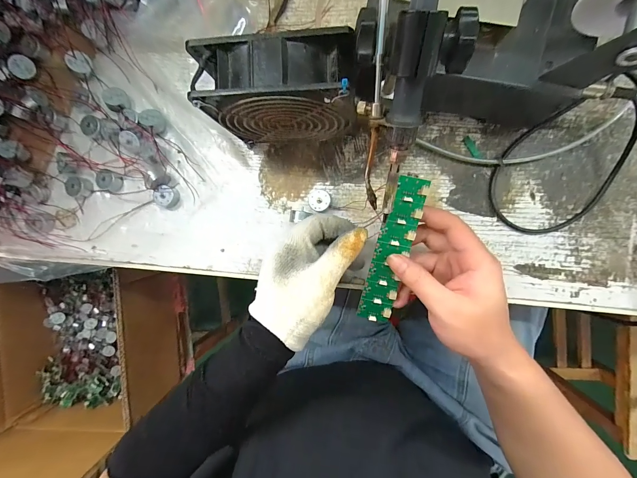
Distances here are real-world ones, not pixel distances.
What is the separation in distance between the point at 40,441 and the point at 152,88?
0.721 metres

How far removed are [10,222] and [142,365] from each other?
35.6 cm

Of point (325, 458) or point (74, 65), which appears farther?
point (74, 65)

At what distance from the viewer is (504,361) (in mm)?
234

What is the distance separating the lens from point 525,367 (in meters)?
0.241

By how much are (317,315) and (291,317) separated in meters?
0.021

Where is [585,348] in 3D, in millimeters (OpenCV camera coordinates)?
(776, 319, 838)

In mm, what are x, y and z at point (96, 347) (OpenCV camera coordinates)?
(-480, 235, 620)

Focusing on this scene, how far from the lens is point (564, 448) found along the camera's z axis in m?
0.261

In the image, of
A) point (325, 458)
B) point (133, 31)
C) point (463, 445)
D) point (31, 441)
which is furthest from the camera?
point (31, 441)

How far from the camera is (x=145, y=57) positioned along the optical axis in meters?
0.314

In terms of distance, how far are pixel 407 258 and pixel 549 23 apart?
0.212m

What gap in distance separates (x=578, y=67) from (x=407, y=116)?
0.137 meters

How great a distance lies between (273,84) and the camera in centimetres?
19.8

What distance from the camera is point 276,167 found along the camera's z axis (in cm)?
32.0

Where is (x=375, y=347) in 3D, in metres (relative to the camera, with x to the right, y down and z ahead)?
(0.081, 0.156, 0.414)

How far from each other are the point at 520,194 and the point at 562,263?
8.1 cm

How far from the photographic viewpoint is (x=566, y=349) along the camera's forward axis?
842mm

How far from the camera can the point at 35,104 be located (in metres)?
0.321

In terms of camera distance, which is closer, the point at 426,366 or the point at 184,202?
the point at 184,202

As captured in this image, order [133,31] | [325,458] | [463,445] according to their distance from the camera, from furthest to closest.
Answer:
[463,445] > [133,31] > [325,458]

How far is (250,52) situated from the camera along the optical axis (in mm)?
200

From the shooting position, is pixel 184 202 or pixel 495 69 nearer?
pixel 495 69
